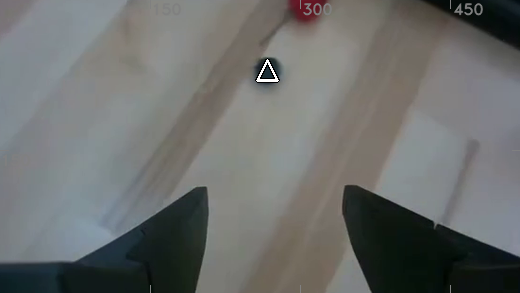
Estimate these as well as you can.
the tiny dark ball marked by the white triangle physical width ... 15 mm.
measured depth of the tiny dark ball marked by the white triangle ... 173 mm.
